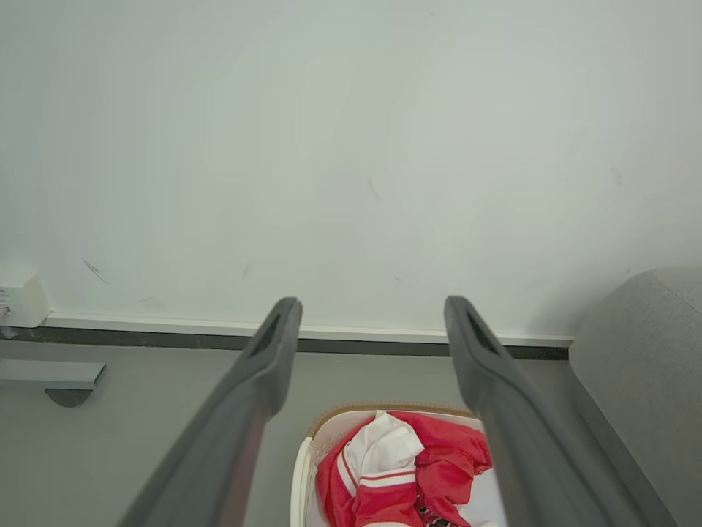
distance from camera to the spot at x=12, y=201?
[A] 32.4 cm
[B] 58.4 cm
B
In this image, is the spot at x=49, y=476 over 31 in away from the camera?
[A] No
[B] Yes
A
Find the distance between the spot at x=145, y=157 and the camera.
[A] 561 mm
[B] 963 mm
A
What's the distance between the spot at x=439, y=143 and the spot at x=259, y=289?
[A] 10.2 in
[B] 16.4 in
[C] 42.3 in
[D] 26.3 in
B
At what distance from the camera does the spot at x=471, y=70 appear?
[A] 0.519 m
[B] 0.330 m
A
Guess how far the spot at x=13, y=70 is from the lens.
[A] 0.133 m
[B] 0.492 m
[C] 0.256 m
B
